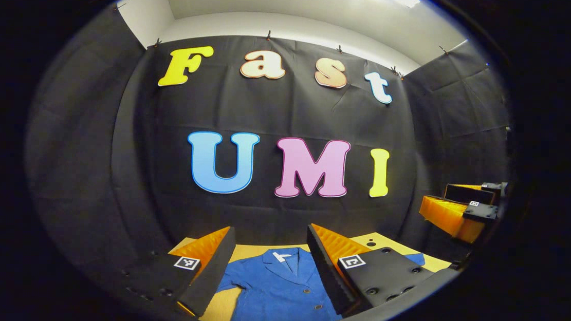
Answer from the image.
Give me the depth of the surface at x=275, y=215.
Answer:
~735 mm
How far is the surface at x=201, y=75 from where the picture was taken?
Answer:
~674 mm
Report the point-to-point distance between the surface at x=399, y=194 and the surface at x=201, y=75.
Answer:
~1370 mm
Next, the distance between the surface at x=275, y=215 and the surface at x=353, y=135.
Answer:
~593 mm
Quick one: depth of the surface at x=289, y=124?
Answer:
~746 mm
